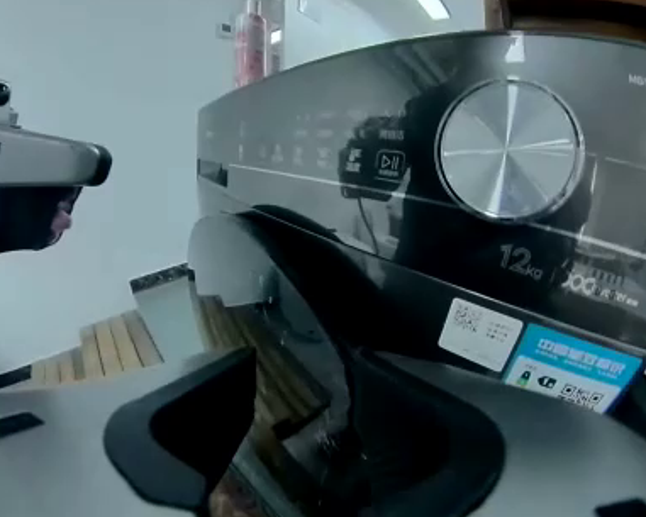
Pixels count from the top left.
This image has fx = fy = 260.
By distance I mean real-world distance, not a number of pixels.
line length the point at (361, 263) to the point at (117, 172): 139.7 cm.
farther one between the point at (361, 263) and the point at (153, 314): The point at (153, 314).
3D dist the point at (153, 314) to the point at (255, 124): 133.7 cm.
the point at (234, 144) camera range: 26.6 cm.
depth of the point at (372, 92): 13.2 cm.
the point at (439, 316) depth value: 14.2 cm.
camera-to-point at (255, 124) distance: 22.5 cm.
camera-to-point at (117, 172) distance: 100.1 cm.
